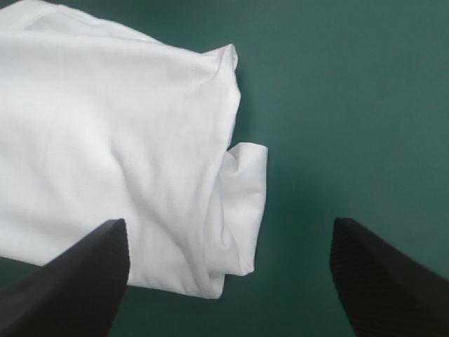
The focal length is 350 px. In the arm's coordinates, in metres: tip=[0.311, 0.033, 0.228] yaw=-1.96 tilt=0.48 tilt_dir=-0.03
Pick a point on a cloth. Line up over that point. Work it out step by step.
Cloth: at (117, 117)
Where the gripper would land: (258, 210)
Error right in the image ≈ -0.119 m
Error up in the image ≈ 0.073 m
Image right, in the arm's axes = (cos(yaw), sin(yaw)) = (cos(-1.96), sin(-1.96)) = (-0.379, -0.925)
Image up, in the arm's axes = (-sin(yaw), cos(yaw)) = (0.925, -0.379)
Move = error right · image right + error up · image up = -0.119 · (-0.379, -0.925) + 0.073 · (0.925, -0.379) = (0.113, 0.082) m
Goal = tip + move = (0.311, 0.033) + (0.113, 0.082) = (0.424, 0.115) m
Distance to move = √(0.113² + 0.082²) = 0.140 m
Already lined up (within 0.02 m)? 0.140 ≥ 0.02, so no
